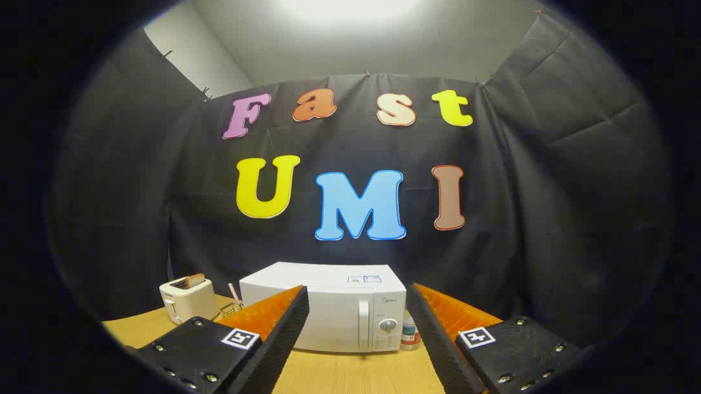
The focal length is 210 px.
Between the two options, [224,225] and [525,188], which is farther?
[224,225]

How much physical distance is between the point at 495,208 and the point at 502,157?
0.27 meters

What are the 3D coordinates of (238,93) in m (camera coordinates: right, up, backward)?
(-0.706, 0.746, -1.017)

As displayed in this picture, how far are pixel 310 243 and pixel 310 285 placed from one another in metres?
0.36

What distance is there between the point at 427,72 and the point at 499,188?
72.28 inches

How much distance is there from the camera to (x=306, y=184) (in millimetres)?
836

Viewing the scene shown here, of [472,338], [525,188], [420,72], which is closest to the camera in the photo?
[472,338]

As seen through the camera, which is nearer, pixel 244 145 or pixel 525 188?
pixel 525 188

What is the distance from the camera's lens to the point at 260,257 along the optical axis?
78.2cm

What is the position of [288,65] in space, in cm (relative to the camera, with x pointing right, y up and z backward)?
(-74.2, 177.5, -191.1)

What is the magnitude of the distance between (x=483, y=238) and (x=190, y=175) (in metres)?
1.41

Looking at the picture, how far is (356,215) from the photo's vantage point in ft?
2.56

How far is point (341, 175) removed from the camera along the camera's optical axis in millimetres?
821

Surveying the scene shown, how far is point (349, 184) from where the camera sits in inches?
31.91

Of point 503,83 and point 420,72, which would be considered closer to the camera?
point 503,83

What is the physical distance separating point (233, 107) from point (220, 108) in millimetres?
107

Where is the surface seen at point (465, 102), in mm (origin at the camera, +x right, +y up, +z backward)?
(579, 568, -854)

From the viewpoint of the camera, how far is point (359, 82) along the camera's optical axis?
3.086 feet

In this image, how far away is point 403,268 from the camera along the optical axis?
72.8 cm

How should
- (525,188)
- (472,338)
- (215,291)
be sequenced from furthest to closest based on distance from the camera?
1. (215,291)
2. (525,188)
3. (472,338)

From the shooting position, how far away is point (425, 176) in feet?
2.59

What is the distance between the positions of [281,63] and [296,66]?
20.2cm

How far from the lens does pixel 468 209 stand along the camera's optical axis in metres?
0.74
